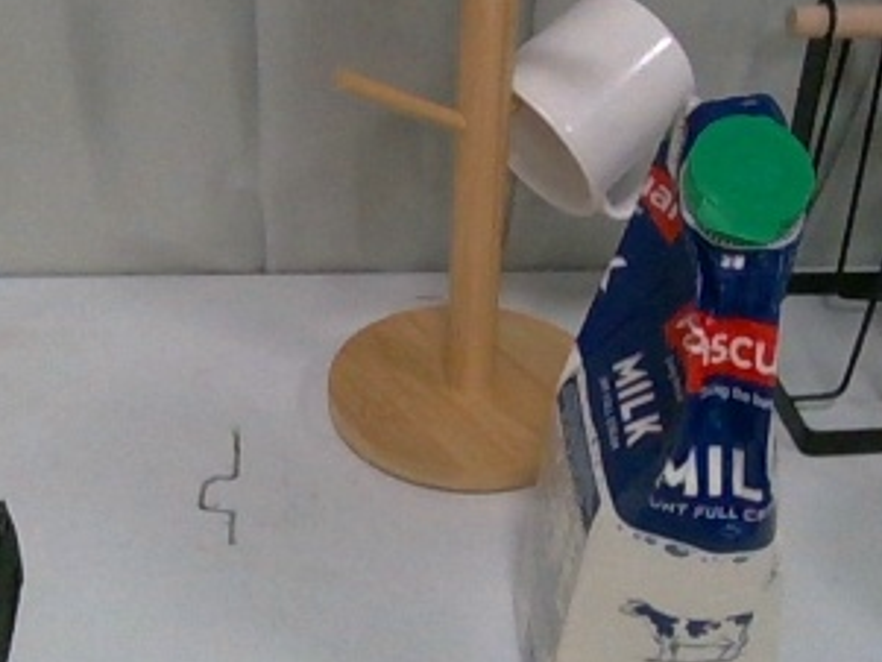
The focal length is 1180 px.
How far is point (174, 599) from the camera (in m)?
0.426
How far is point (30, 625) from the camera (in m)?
0.414
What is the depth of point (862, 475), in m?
0.486
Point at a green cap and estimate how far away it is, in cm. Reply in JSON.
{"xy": [751, 171], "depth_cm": 27.3}
